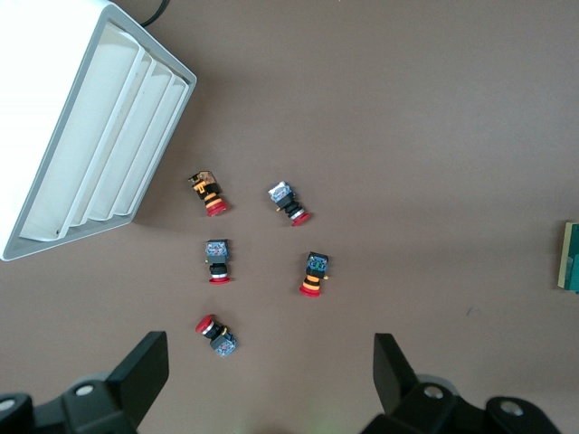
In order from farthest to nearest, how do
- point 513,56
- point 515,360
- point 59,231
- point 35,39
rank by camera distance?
point 515,360
point 513,56
point 59,231
point 35,39

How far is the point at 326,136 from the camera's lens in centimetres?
61.3

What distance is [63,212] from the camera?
413 millimetres

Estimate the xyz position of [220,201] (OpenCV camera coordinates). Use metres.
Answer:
(-0.124, -0.034, 0.604)

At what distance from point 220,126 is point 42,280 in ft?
1.482

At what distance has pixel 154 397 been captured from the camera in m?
0.135

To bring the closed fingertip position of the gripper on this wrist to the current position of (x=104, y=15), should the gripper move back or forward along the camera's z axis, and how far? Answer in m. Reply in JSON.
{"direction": "forward", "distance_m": 0.160}

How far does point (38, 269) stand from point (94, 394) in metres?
0.698

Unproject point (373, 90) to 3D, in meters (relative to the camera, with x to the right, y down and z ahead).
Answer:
(0.139, -0.223, 0.600)

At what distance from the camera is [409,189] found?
62.4cm

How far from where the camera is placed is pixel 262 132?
0.614 meters

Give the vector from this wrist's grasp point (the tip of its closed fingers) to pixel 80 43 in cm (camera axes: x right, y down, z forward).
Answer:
(-18.8, -22.8, 16.0)

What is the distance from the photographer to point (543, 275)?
64.2 centimetres

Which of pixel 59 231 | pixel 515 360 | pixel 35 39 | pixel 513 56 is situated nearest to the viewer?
pixel 35 39

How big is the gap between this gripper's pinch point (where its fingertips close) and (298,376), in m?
0.571

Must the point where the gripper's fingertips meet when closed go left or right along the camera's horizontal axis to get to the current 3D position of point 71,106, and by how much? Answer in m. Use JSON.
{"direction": "left", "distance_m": 0.207}

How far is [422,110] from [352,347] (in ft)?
1.483

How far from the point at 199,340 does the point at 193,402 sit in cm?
13.5

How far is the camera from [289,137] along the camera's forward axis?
0.615 metres

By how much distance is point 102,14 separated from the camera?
0.322 metres

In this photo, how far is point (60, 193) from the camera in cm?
39.4

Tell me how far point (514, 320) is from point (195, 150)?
2.194 ft

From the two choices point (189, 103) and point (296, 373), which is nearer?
point (189, 103)

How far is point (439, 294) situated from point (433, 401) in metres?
0.604

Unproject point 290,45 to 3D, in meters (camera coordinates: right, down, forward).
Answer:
(-0.003, -0.298, 0.592)

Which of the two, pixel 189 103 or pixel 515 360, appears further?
pixel 515 360

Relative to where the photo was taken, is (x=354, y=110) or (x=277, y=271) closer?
(x=354, y=110)
